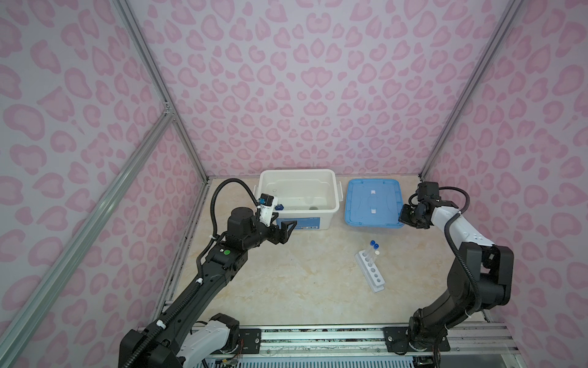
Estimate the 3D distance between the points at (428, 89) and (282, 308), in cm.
101.7
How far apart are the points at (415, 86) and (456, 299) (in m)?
0.789
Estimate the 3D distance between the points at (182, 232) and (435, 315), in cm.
102.7
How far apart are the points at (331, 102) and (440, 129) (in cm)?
53.0
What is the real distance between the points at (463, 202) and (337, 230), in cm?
55.1
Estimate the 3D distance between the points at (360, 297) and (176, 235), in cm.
81.7
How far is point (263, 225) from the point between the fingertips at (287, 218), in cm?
11.5
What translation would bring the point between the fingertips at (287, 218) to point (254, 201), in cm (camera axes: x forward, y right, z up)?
-12.2, -8.4, 6.1
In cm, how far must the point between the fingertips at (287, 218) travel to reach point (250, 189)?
18.9
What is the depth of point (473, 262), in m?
0.466
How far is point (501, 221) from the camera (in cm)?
79.9
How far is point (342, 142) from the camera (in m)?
1.114
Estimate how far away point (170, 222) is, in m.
0.976
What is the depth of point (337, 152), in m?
1.158
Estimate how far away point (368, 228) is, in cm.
102.4
